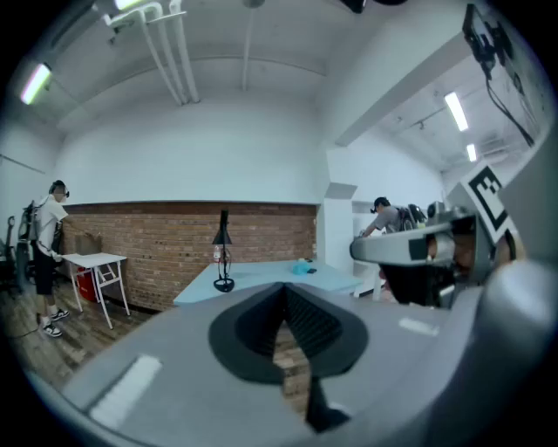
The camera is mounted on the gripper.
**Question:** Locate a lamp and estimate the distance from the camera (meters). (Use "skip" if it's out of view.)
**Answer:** (224, 254), 0.8 metres

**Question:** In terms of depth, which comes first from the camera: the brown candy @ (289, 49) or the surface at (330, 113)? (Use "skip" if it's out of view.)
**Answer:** skip

